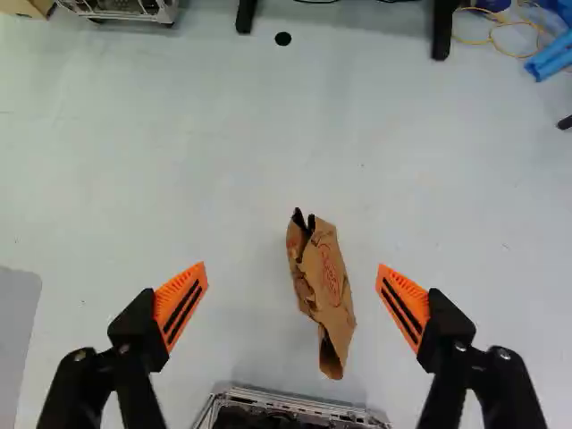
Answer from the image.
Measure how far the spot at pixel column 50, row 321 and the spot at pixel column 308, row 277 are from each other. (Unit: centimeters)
Best guess: 106.9 centimeters.

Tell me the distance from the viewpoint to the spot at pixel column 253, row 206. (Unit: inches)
33.9 inches from the camera.

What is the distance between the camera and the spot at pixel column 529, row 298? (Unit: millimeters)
Around 773 millimeters.

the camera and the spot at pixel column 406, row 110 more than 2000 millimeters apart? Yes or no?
no

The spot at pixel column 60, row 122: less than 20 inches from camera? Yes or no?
no

